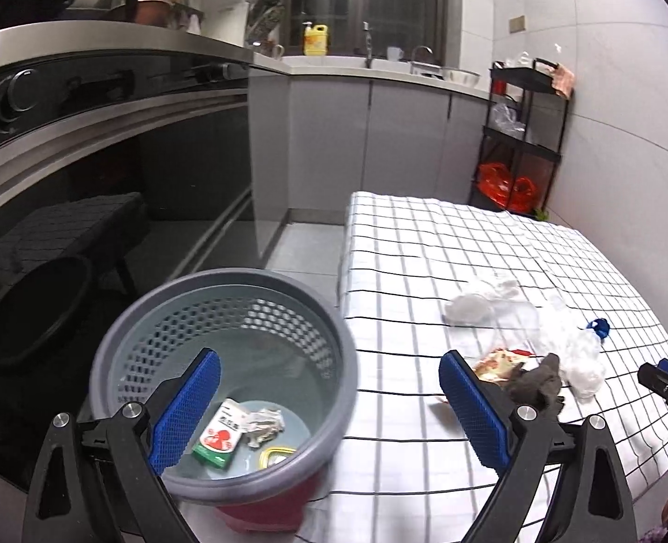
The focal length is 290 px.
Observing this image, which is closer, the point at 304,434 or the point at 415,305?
the point at 415,305

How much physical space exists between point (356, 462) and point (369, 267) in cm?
26.6

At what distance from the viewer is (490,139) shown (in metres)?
1.084

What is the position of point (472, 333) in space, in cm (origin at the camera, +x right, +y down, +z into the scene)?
(16.3, 7.2, 30.3)

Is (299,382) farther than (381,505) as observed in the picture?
Yes

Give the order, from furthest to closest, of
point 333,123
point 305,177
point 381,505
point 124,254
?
point 305,177, point 333,123, point 124,254, point 381,505

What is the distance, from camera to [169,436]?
2.46 inches

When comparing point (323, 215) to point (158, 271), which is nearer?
point (158, 271)

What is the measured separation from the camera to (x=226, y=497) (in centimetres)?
13.6

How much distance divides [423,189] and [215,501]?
1373 mm

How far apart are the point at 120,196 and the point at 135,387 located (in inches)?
9.67

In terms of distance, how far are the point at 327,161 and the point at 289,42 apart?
1.038 metres

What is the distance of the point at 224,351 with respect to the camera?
0.382 meters

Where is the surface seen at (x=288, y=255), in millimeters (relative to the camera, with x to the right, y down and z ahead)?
(-193, -68, 1213)

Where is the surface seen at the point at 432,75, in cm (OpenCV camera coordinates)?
(55.5, -109.5, 125.2)

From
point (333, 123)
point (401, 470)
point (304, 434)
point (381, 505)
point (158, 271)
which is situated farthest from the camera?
point (333, 123)

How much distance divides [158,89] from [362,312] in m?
0.444

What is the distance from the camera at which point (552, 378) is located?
194 millimetres

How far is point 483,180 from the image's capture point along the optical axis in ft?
3.479

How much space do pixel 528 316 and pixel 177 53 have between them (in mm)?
666

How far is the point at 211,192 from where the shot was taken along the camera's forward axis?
0.568 meters

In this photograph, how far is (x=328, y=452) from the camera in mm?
181

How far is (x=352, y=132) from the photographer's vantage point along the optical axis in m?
1.164
